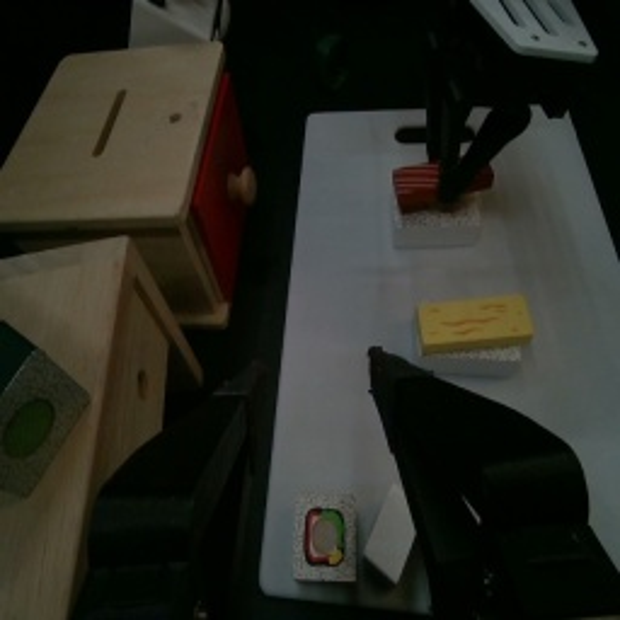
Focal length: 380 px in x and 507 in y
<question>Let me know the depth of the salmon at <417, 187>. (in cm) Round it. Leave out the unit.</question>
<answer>29</answer>
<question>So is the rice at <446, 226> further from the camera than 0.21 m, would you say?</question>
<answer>yes</answer>
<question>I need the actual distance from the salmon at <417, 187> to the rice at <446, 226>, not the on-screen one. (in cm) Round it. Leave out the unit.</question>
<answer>3</answer>
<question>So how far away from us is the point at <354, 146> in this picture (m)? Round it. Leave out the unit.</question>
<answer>0.37</answer>
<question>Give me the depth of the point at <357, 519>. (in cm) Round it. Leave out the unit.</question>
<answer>24</answer>
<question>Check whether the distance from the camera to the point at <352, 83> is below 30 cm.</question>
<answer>no</answer>
